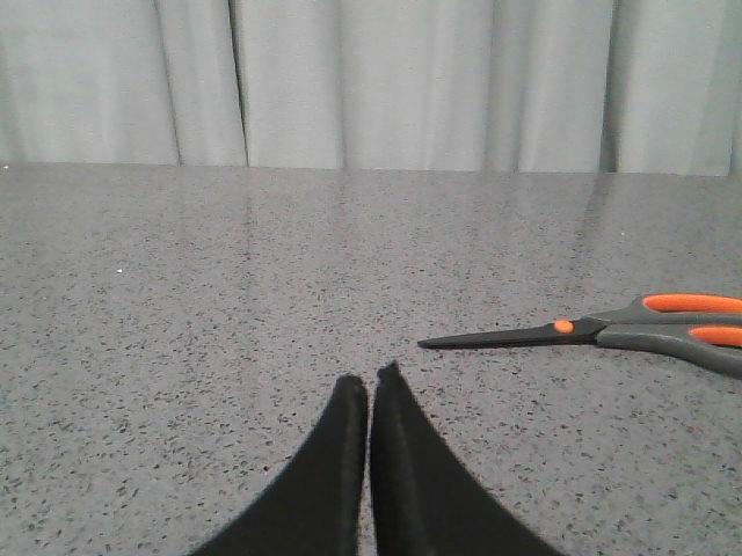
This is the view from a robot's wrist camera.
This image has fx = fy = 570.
How far forward of the tool tip is the scissors near (x=691, y=327), along the tool axis?
Answer: 0.181 m
Sideways, where's the scissors near (x=691, y=327) compared to the fingertips?
Answer: 0.177 m right
